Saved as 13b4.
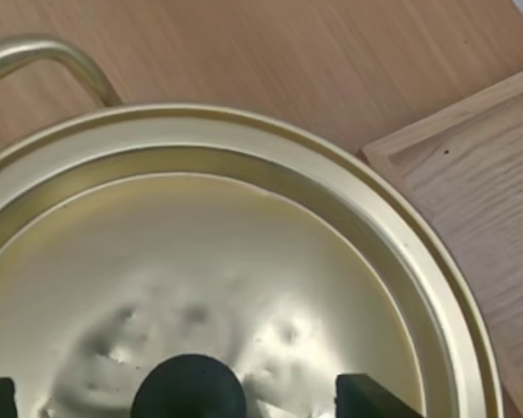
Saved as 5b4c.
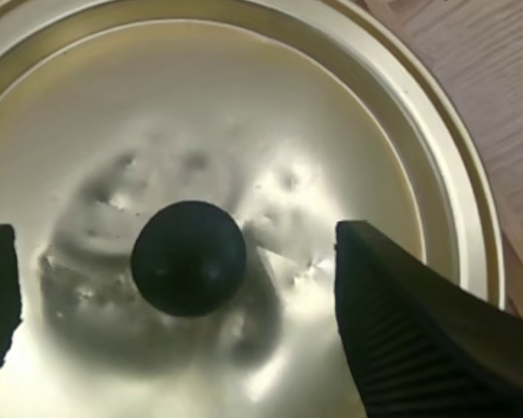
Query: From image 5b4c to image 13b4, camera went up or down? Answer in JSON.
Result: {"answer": "up"}
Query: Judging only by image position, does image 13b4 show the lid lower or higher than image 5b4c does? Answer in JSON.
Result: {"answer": "lower"}
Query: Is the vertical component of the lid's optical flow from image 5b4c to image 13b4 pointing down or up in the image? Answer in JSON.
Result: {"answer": "down"}
